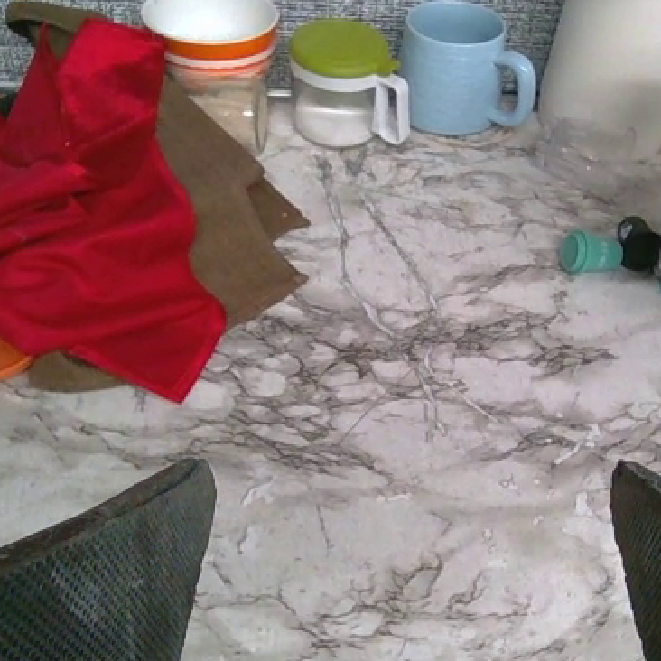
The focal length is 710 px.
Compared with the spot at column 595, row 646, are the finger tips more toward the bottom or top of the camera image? Top
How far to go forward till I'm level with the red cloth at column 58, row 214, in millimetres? 314 millimetres
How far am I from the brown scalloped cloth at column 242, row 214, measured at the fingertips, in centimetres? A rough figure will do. 43 centimetres
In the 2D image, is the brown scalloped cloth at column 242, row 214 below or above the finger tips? Above
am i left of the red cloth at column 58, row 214 No
